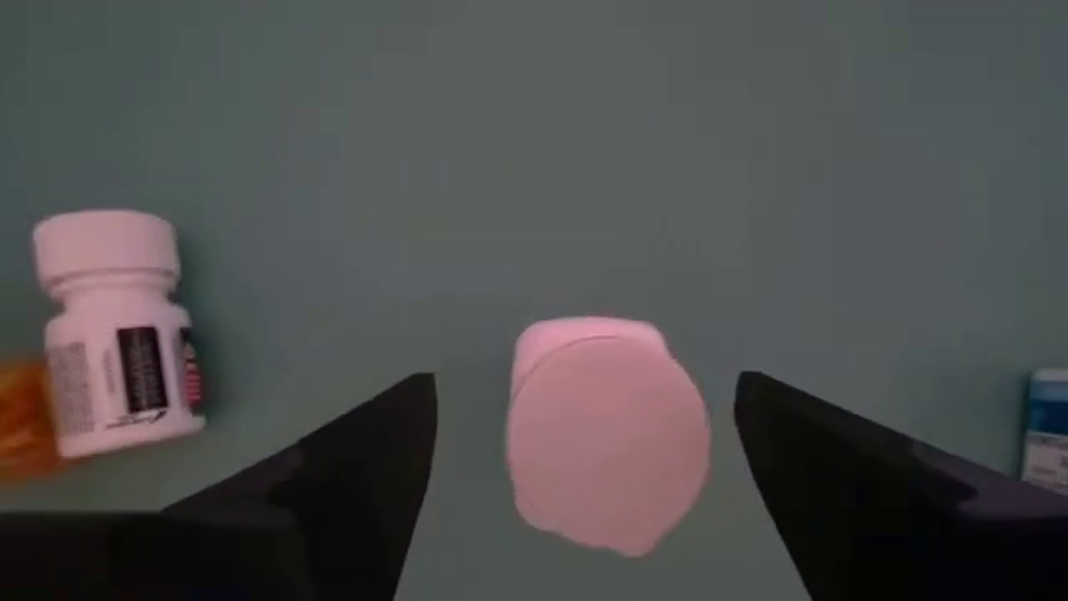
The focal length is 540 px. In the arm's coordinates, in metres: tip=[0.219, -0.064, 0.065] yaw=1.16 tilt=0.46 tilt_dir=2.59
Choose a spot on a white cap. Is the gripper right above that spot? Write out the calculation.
White cap: at (87, 241)
Spot straight below the gripper: (588, 399)
Gap right in the picture ≈ -0.141 m
Gap up in the picture ≈ 0.043 m
Picture right, in the arm's axes = (cos(yaw), sin(yaw)) = (cos(1.16), sin(1.16)) = (0.399, 0.917)
Picture up, in the arm's axes = (-sin(yaw), cos(yaw)) = (-0.917, 0.399)
Move = gap right * picture right + gap up * picture up = -0.141 * (0.399, 0.917) + 0.043 * (-0.917, 0.399) = (-0.096, -0.112) m
Goal = tip + move = (0.219, -0.064) + (-0.096, -0.112) = (0.123, -0.176) m
Length of the move = sqrt((-0.096)^2 + (-0.112)^2) = 0.148 m
Lined up (within 0.02 m)? 0.148 >= 0.02, so no
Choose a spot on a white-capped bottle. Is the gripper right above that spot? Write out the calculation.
White-capped bottle: at (124, 376)
Spot straight below the gripper: (588, 399)
Gap right in the picture ≈ -0.124 m
Gap up in the picture ≈ 0.004 m
Picture right, in the arm's axes = (cos(yaw), sin(yaw)) = (cos(1.16), sin(1.16)) = (0.399, 0.917)
Picture up, in the arm's axes = (-sin(yaw), cos(yaw)) = (-0.917, 0.399)
Move = gap right * picture right + gap up * picture up = -0.124 * (0.399, 0.917) + 0.004 * (-0.917, 0.399) = (-0.053, -0.112) m
Goal = tip + move = (0.219, -0.064) + (-0.053, -0.112) = (0.166, -0.176) m
Length of the move = sqrt((-0.053)^2 + (-0.112)^2) = 0.124 m
Lined up (within 0.02 m)? 0.124 >= 0.02, so no
